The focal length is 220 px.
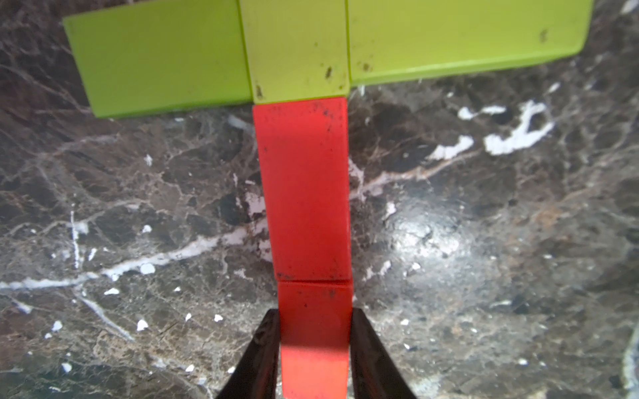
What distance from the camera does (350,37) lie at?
0.204ft

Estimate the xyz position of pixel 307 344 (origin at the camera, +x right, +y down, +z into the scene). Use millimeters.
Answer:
(-3, 57, 90)

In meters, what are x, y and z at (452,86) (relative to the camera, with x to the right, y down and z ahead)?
(0.047, -0.034, 0.076)

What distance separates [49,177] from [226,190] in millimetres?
84

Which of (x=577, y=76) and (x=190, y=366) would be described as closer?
(x=577, y=76)

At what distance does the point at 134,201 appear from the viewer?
0.100 m

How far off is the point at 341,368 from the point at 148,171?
0.112 metres

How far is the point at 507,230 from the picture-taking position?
0.287 feet

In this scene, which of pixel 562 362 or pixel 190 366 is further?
pixel 190 366

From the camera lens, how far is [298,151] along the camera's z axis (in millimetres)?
71

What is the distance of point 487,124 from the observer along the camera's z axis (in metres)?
0.078

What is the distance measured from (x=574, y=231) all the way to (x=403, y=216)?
0.064m

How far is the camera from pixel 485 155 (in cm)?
8.1

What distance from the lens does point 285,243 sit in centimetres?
8.0

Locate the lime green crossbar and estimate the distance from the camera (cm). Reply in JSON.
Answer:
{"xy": [298, 49], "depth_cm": 6.4}

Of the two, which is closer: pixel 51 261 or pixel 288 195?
pixel 288 195

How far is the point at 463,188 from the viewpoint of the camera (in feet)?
0.278

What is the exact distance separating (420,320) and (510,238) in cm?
5.0
